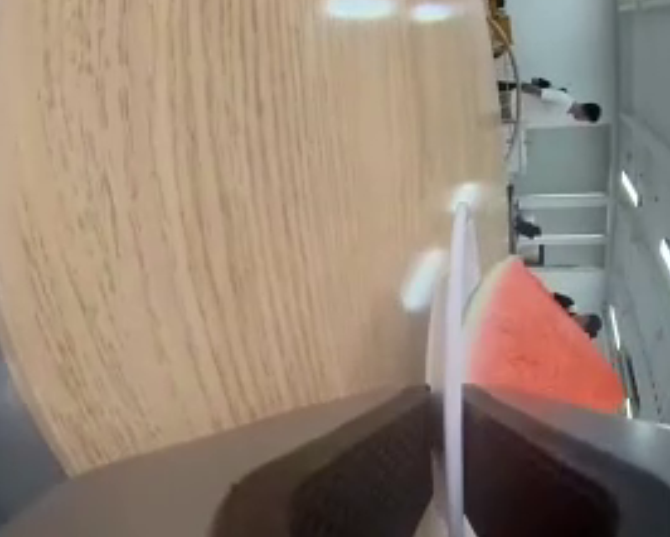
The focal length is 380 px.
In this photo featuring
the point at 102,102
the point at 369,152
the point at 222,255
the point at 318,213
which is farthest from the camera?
the point at 369,152

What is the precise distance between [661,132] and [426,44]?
16.429ft

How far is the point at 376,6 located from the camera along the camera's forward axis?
0.134 metres

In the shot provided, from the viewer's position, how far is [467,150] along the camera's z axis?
0.919 feet

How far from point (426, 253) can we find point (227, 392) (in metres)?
0.133

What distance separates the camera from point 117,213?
0.061 metres

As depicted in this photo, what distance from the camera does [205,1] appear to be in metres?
0.069

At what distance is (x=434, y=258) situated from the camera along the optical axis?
203mm

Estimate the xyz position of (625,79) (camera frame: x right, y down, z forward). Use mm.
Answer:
(4165, -2722, 4006)

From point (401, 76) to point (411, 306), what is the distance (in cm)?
10.7

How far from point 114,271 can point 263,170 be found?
1.63 inches

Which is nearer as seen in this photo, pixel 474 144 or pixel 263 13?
pixel 263 13

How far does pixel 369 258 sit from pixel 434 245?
3.06 inches

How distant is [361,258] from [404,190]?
0.049 metres

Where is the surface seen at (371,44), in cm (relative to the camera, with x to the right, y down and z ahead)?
(1.1, -8.7, 13.3)

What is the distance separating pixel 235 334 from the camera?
3.32 inches

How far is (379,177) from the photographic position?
0.473ft

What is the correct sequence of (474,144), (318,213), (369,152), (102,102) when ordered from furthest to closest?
(474,144), (369,152), (318,213), (102,102)

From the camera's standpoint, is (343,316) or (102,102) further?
(343,316)

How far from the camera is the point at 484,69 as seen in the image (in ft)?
1.206

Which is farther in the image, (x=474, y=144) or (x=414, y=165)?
(x=474, y=144)

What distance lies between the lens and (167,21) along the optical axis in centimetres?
6.3

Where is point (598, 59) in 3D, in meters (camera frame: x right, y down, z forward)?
(3.762, -3.052, 4.113)
